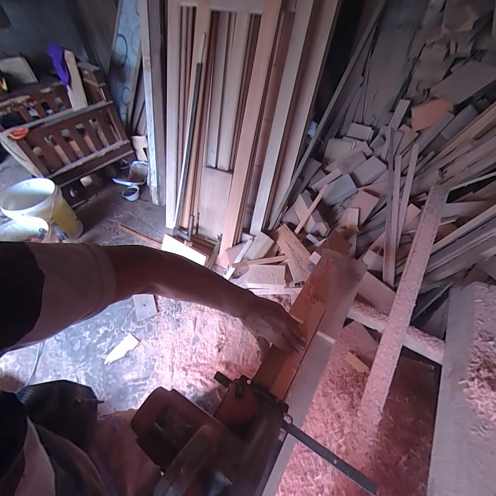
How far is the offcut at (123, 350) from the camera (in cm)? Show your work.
Opposite edges: (133, 336), (105, 364)
Actual size: about 20.8 cm
Size in pixels = sqrt((133 - 105)^2 + (364 - 336)^2) = 40 px
Focal length: about 240 px
Distance from the camera = focal length * actual size / size in pixels = 240 * 20.8 / 40 = 124.8 cm
